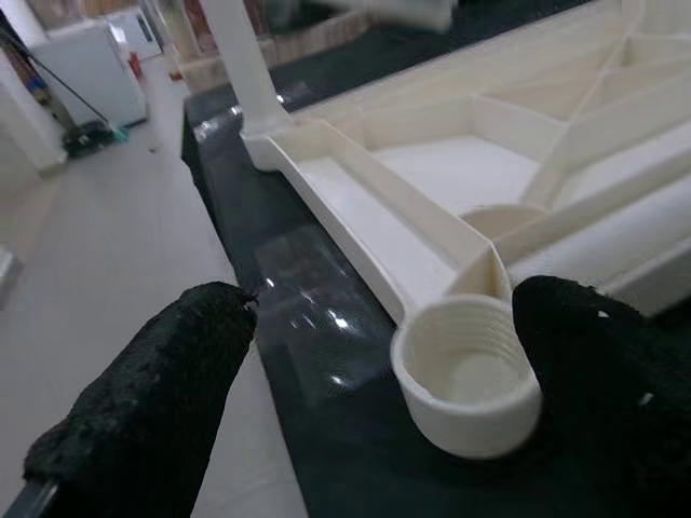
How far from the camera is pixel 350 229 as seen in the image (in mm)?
292

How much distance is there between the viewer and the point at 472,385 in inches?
7.34

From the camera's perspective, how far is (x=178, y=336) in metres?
0.073

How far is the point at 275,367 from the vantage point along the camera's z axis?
256mm

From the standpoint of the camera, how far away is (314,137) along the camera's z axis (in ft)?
1.400

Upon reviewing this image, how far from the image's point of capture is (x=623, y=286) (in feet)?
0.621

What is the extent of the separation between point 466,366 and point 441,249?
9.1 cm

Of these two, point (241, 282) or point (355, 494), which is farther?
point (241, 282)

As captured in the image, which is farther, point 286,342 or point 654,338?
point 286,342

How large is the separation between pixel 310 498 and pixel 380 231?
16.9 cm

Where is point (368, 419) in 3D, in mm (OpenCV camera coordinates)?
(9, 77, 211)

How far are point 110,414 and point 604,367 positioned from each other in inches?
2.93

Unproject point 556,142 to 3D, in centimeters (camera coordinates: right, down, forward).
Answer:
(13.6, -7.6, 28.8)

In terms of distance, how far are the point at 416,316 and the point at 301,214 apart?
213 mm

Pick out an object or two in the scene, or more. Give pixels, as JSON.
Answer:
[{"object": "tabletop", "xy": [454, 173]}]

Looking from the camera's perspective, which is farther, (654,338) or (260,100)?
(260,100)

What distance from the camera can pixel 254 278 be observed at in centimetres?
32.8

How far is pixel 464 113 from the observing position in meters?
0.414
